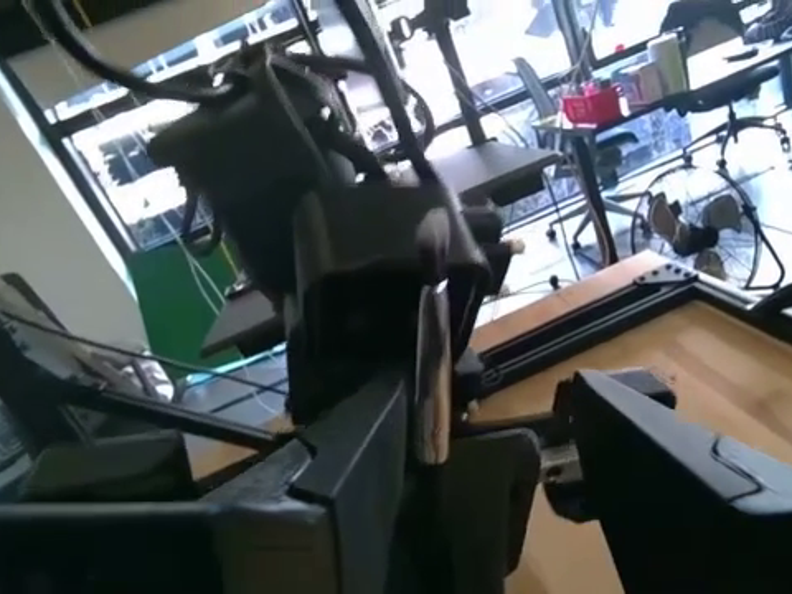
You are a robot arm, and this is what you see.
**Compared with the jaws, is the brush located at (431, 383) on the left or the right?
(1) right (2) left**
(2) left

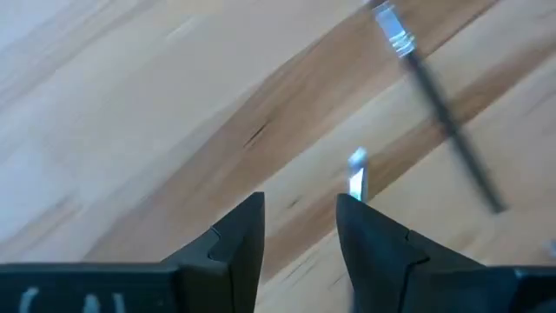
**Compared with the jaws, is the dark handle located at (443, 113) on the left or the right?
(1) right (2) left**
(1) right

